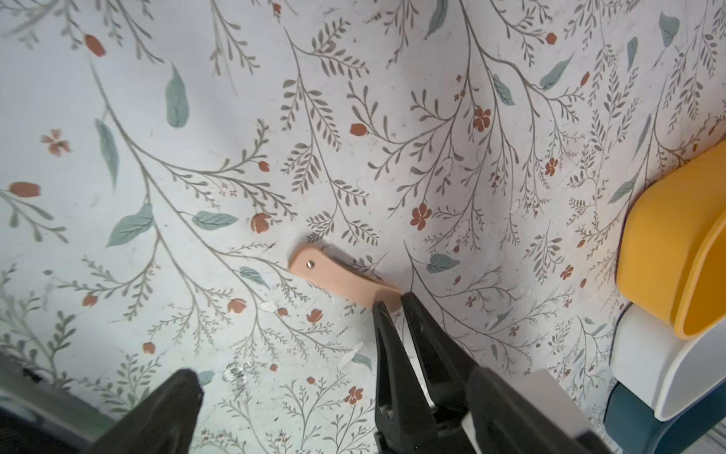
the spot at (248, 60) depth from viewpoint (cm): 13.9
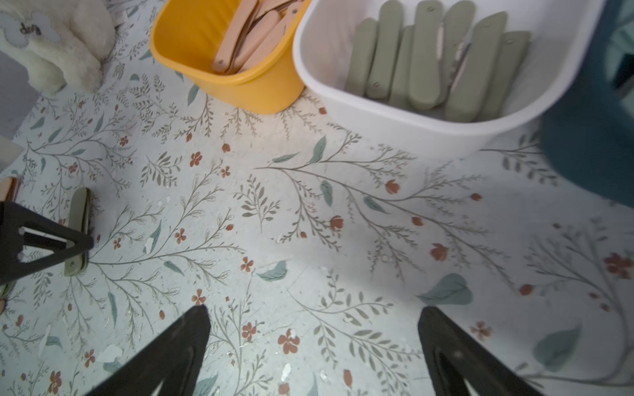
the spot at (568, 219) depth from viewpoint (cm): 14.7
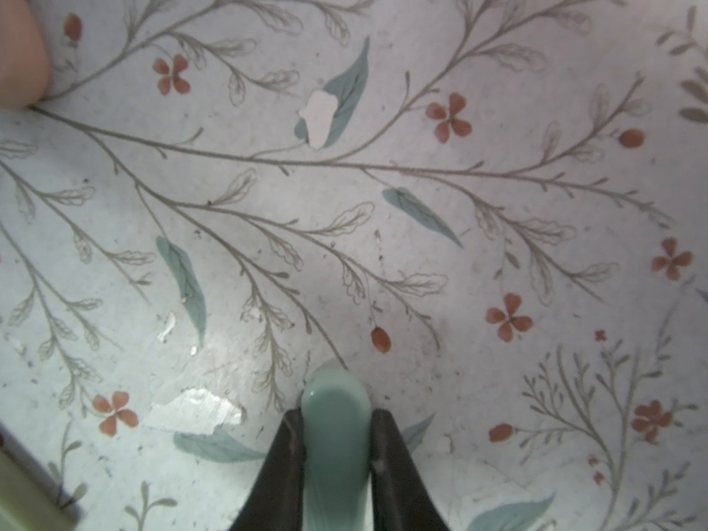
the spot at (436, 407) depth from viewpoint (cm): 10.3
